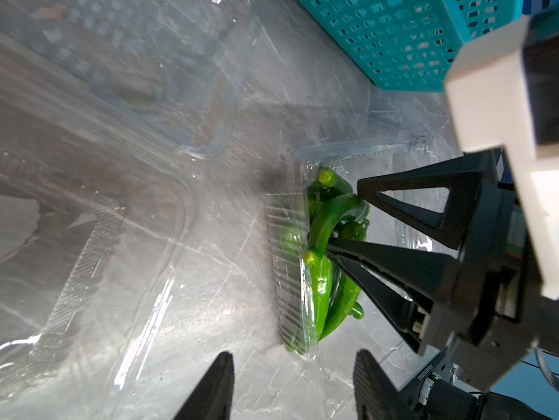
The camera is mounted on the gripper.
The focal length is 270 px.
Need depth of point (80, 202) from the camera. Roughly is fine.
14 centimeters
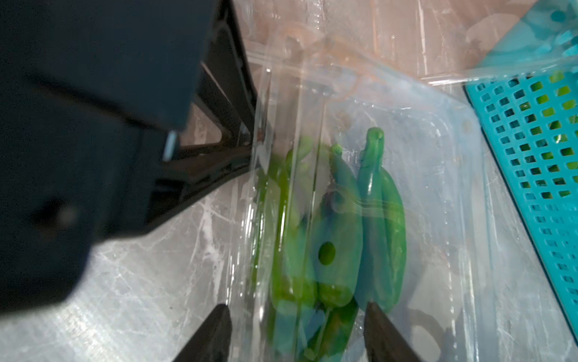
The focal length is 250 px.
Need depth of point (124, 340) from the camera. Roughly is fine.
14 centimeters
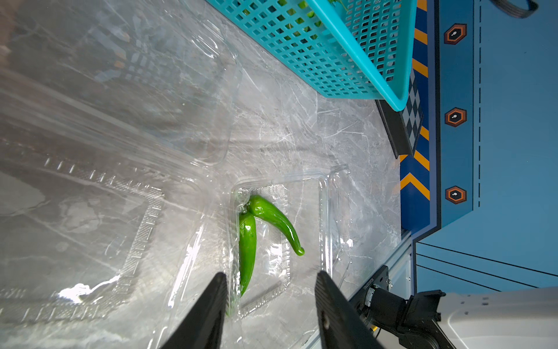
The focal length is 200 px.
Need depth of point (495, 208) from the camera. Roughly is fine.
48 centimeters
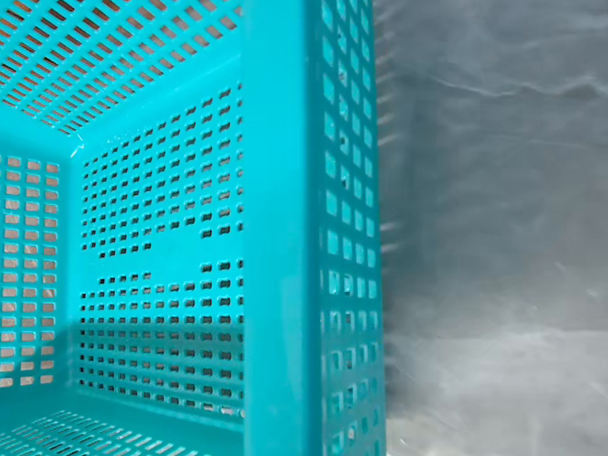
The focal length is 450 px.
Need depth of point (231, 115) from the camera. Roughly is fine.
24 centimeters
